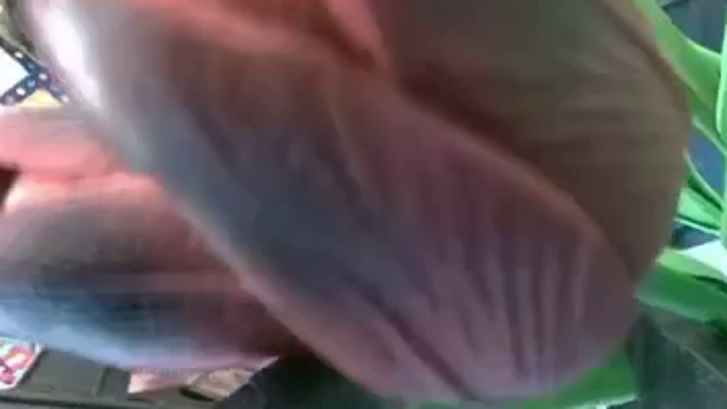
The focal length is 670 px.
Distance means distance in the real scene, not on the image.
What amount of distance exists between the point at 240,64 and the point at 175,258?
26 millimetres

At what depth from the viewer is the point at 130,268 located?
83 mm

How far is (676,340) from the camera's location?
8.3cm

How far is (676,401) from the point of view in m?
0.086

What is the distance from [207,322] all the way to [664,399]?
65 millimetres

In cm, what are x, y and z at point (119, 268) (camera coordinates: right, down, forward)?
(-2.8, 0.8, 8.3)

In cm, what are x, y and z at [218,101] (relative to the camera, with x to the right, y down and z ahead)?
(-1.4, -1.0, 7.0)

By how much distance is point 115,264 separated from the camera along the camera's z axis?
0.273 ft

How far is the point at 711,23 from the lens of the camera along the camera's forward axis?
0.621 meters

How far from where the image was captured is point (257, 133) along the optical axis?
0.231 ft

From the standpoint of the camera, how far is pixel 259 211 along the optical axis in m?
0.074

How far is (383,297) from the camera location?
0.254ft

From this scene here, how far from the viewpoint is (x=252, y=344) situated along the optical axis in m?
0.083

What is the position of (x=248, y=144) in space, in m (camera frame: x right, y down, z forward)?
(-0.012, -0.006, 0.071)
